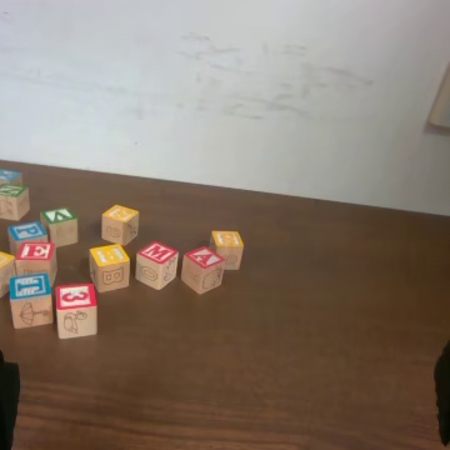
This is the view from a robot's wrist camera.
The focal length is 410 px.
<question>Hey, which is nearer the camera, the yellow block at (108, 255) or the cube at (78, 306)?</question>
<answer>cube</answer>
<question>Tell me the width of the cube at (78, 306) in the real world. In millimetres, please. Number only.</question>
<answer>30</answer>
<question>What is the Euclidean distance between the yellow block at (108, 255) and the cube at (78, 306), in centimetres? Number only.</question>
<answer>7.5</answer>
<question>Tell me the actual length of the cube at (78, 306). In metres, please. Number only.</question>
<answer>0.042</answer>
